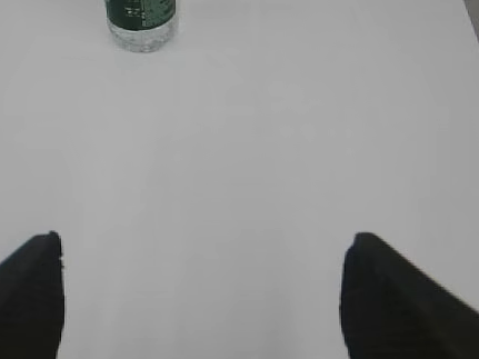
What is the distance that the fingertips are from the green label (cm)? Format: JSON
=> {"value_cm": 34.1}
